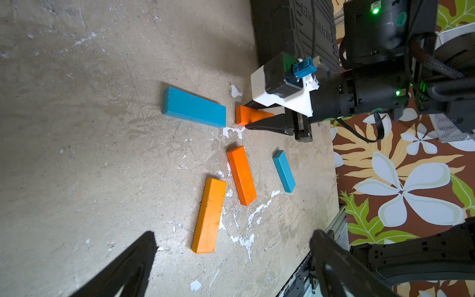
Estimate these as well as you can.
> the orange block seen at [203, 244], width
A) 1.2 inches
B) 1.9 inches
C) 3.0 inches
D) 0.7 inches
A
> Which is at a greater distance from the camera, the orange bar seen at [248, 115] or the orange block seen at [203, 244]?
A) the orange bar
B) the orange block
A
